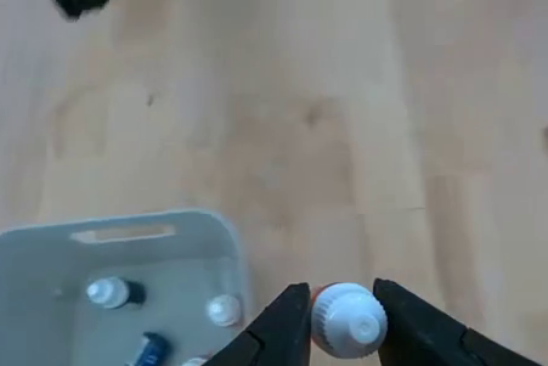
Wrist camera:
1. If arms enter from the left and right edges of the photo and the nearer arm always does the grasp, should the left arm take the bottle at (111, 292)? Format: JSON
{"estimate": "yes"}
2. If someone looks at this photo as it is, which side, left or right, should they search for the bottle at (111, 292)? Format: JSON
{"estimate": "left"}
3. Flicking between left and right images of a stereo camera here, which would appear to jump less: the bottle at (111, 292) or the white cap at (349, 311)? Format: JSON
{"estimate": "the bottle"}
4. Does the bottle at (111, 292) miss out on being the less distant of it and the white cap at (349, 311) from the lens? Format: JSON
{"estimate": "yes"}
